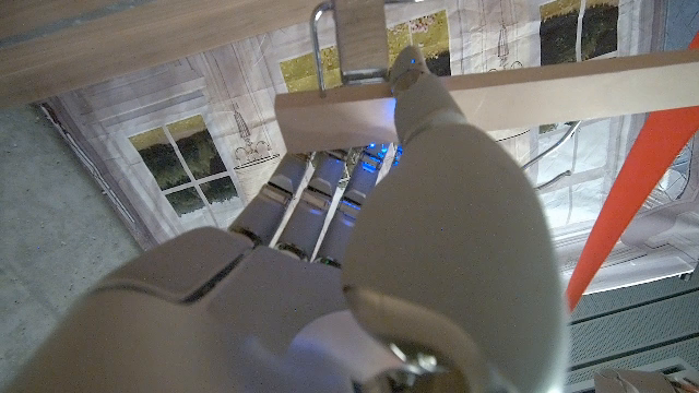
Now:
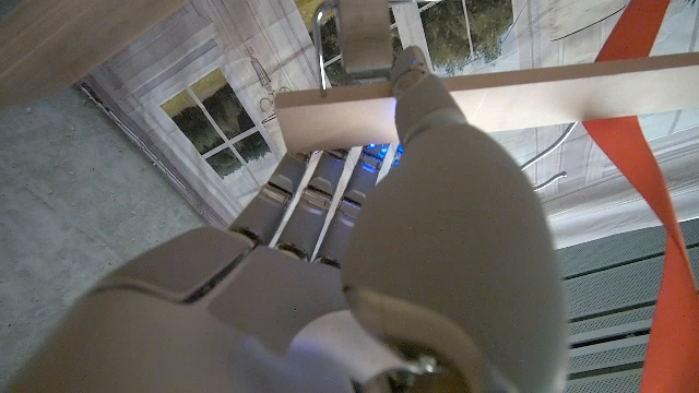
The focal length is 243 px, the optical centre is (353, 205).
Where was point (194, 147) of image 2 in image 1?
[156, 182]
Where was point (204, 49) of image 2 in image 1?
[190, 97]
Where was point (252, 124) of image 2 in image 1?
[224, 169]
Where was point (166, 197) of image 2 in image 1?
[108, 228]
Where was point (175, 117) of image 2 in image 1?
[142, 150]
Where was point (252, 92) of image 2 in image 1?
[230, 140]
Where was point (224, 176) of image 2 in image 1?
[182, 214]
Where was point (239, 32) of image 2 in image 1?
[228, 89]
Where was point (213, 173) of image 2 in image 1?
[170, 209]
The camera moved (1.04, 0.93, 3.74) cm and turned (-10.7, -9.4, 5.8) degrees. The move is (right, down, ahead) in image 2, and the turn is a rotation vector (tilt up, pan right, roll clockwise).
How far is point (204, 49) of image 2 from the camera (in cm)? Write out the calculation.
Same point in image 1: (190, 97)
Lens distortion: small, but non-square pixels can throw off triangulation
Estimated depth ~ 46.6 cm
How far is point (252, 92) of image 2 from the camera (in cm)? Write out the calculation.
Same point in image 1: (230, 140)
Lens distortion: small, but non-square pixels can throw off triangulation
Estimated depth ~ 50.5 cm
